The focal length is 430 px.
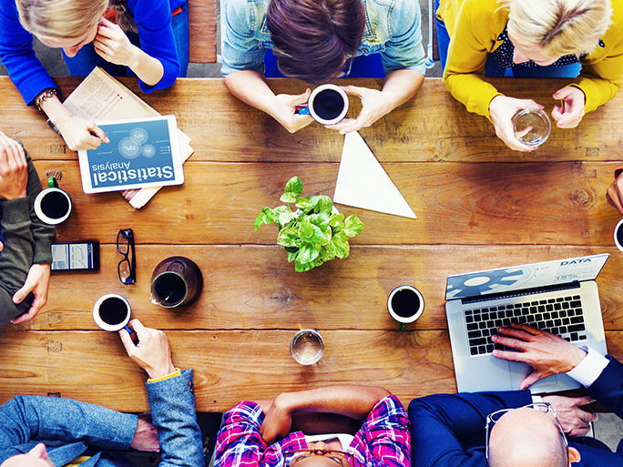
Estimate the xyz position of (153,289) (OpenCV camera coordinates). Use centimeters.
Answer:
(-50, 18, 138)

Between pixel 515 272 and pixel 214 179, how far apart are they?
102cm

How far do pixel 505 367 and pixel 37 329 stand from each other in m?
1.58

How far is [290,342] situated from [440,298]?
0.53m

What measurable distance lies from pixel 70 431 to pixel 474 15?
1.83 meters

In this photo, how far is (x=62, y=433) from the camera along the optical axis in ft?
4.76

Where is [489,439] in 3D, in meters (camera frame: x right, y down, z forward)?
(0.57, 0.65, 1.37)

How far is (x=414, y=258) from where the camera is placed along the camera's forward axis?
1.48m

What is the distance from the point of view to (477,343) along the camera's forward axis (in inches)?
57.3

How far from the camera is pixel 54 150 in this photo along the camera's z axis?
152 centimetres

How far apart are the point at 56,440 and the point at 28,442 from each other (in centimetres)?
8

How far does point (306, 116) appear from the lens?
1.42 m

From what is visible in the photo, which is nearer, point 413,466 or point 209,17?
point 413,466

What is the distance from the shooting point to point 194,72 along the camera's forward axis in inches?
92.8

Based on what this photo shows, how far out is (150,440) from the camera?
5.07 ft

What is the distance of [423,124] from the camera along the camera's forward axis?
1.49 metres

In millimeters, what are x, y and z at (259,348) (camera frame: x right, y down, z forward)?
(-176, 388, 1475)

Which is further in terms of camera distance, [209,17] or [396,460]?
[209,17]

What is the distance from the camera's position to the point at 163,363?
143cm

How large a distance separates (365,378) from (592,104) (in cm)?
116
